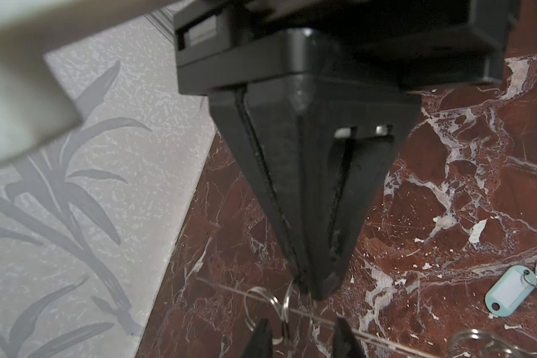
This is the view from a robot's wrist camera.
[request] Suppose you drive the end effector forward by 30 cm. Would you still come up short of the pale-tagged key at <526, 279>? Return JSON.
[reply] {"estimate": false}
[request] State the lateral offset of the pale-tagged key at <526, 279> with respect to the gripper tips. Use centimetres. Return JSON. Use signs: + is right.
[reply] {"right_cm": 20.1}
